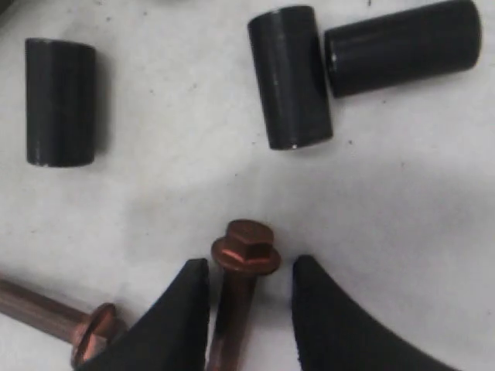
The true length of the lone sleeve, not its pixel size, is 3 centimetres.
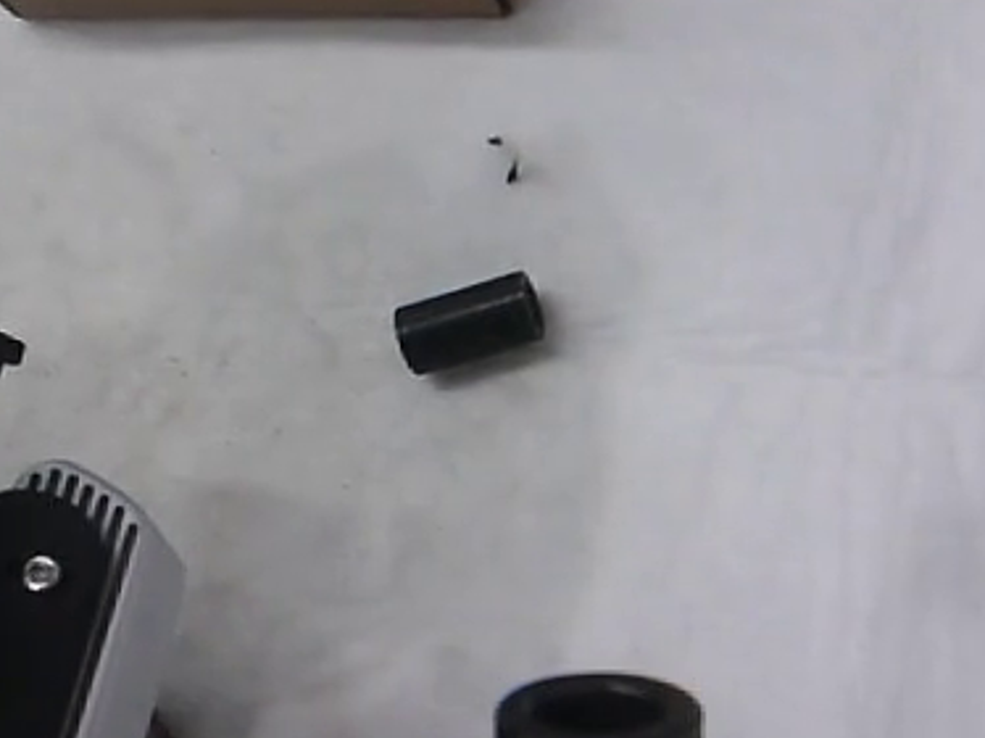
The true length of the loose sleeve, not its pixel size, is 4 centimetres.
